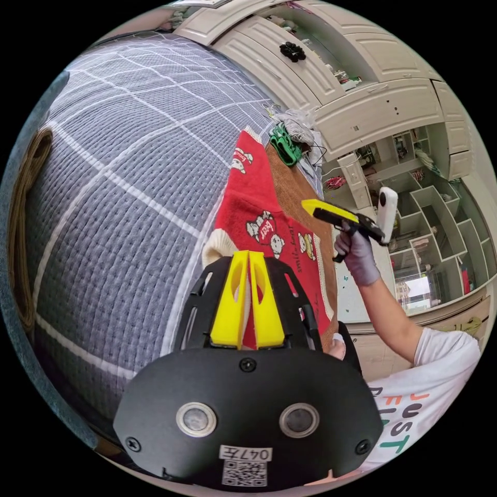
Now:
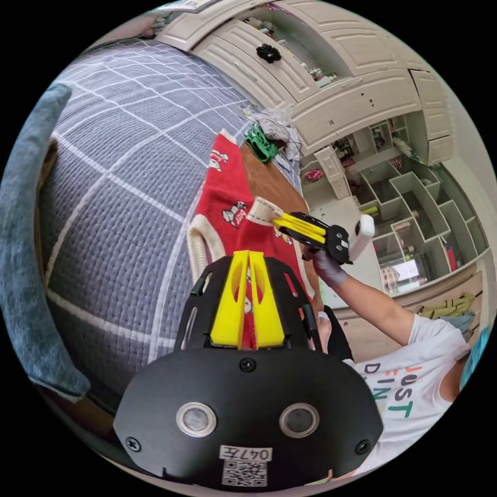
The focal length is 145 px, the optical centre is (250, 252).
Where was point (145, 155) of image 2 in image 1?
[155, 149]
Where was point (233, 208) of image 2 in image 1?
[258, 219]
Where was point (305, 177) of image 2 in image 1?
[326, 183]
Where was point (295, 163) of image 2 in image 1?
[318, 168]
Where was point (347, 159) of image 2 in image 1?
[368, 167]
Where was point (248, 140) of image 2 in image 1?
[273, 140]
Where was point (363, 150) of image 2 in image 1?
[385, 159]
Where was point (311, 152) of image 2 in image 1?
[334, 158]
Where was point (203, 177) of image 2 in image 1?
[225, 179]
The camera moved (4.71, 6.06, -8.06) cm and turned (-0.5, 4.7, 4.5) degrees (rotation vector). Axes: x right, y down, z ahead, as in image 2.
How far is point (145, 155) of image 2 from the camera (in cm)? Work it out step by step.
In image 1: (155, 149)
Lens distortion: too large to triangulate
Depth ~ 33.2 cm
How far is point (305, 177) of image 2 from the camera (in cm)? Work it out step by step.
In image 1: (326, 183)
Lens distortion: too large to triangulate
Depth ~ 232.1 cm
